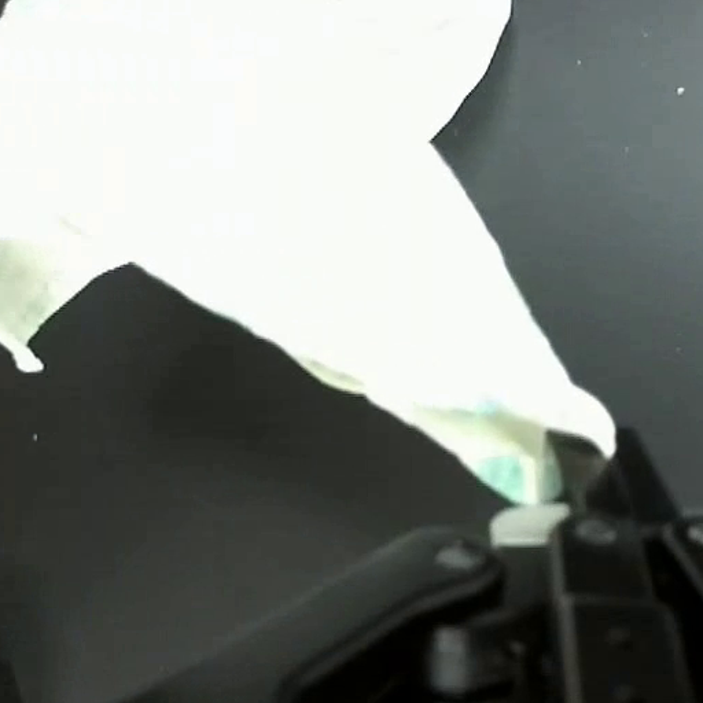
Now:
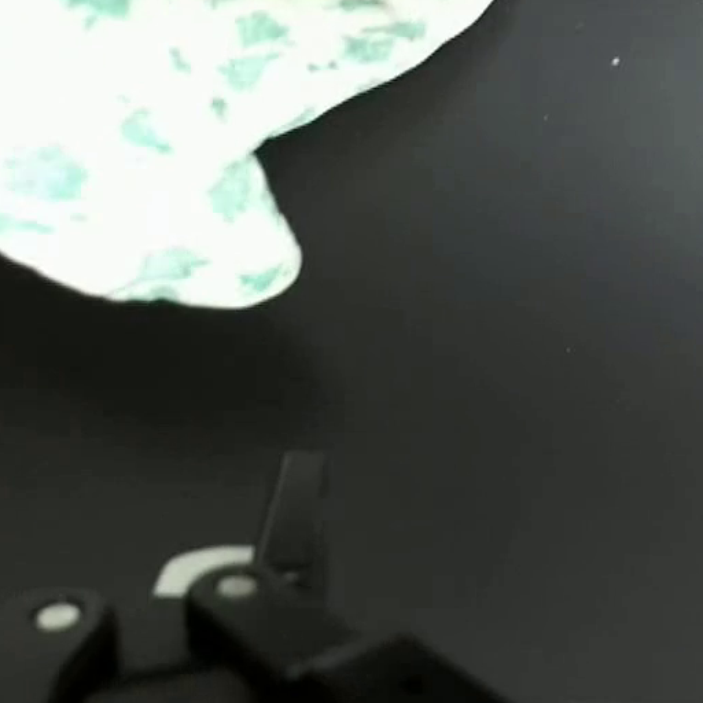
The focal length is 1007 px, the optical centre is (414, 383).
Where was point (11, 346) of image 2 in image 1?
[194, 423]
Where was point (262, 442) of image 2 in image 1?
[420, 473]
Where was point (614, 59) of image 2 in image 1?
[678, 90]
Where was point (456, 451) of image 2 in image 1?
hidden
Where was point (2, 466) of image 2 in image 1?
[199, 527]
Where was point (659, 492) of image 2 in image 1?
out of view
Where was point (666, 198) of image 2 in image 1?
out of view
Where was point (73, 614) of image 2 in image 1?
on the gripper
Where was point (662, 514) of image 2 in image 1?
out of view
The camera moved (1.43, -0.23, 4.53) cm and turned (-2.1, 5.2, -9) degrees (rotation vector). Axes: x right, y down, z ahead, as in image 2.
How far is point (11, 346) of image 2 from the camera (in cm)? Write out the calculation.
Match in image 1: (194, 423)
Lens distortion: small
Corrected for the turn = (194, 423) rotated by (2.1, -5.2, 9) degrees = (96, 344)
Parallax in x = 96 - 11 = 85 px
Pixels from centre = 96 - 414 = -318 px
Depth = (focal length * move right - pixels from centre * move ahead) / parallax = (1007 * 1.43 - (-318) * 4.53) / 85 = (1440.01 - (-1440.54)) / 85 = 2880.55 / 85 = 33.9 cm
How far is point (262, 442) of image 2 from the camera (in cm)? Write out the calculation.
Match in image 1: (420, 473)
Lens distortion: small
Corrected for the turn = (420, 473) rotated by (2.1, -5.2, 9) degrees = (318, 429)
Parallax in x = 318 - 262 = 56 px
Pixels from centre = 318 - 414 = -96 px
Depth = (focal length * move right - pixels from centre * move ahead) / parallax = (1007 * 1.43 - (-96) * 4.53) / 56 = (1440.01 - (-434.88)) / 56 = 1874.89 / 56 = 33.5 cm
